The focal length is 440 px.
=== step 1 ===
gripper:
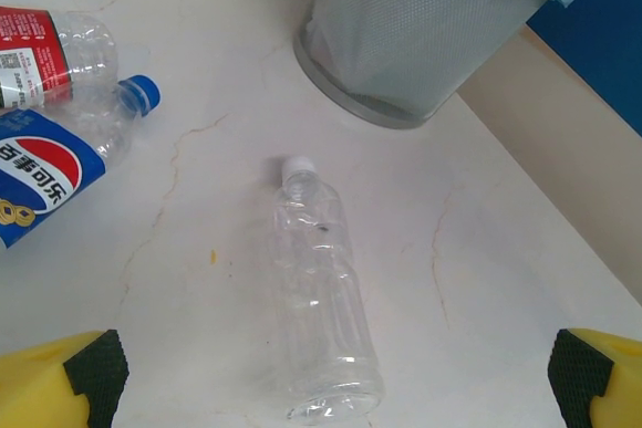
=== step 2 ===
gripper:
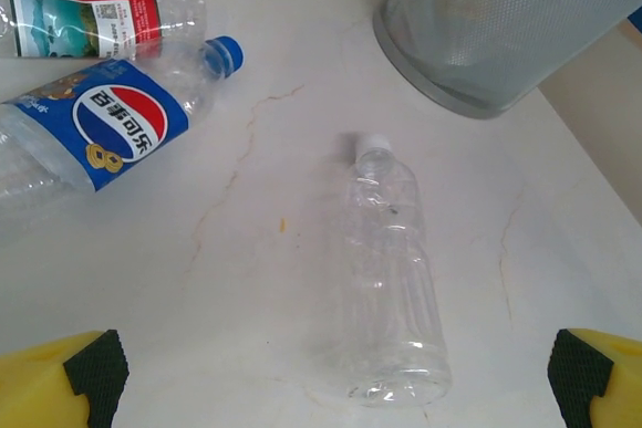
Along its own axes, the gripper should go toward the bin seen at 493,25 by 15.3 cm to the right and 3.5 cm up.
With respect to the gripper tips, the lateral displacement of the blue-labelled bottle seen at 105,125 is 13.0 cm to the left.
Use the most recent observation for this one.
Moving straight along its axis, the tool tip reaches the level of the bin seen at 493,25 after 36.9 cm.
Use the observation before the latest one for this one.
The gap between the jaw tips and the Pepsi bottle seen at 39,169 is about 24.0 cm.
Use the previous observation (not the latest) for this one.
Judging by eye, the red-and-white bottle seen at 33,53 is 30.3 cm from the camera.
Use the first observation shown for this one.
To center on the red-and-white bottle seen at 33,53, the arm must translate left.
